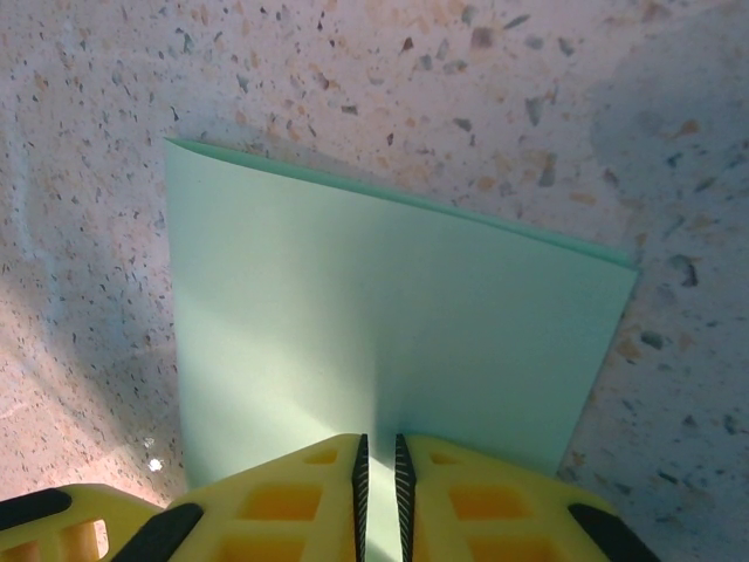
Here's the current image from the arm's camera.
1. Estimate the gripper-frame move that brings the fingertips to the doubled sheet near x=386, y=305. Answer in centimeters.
Move the gripper 0.1 centimeters to the right, 3.1 centimeters up and 0.7 centimeters forward.
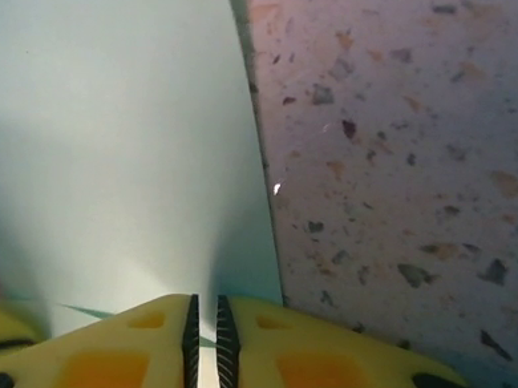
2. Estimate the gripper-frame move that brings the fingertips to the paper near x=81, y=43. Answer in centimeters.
Move the gripper 2.5 centimeters to the left, 4.2 centimeters up and 2.9 centimeters forward.
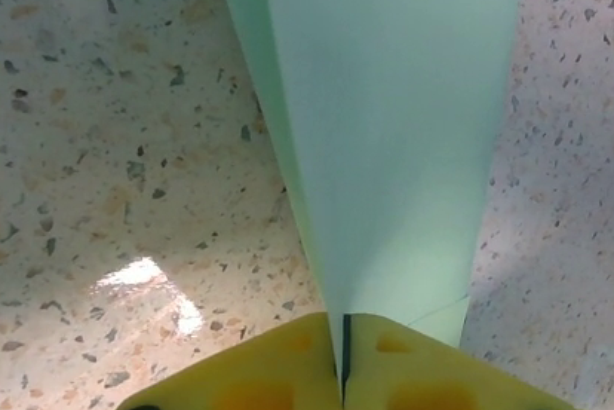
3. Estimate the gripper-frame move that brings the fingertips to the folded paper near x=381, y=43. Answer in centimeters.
Move the gripper 0.7 centimeters to the right, 3.5 centimeters up and 4.7 centimeters forward.
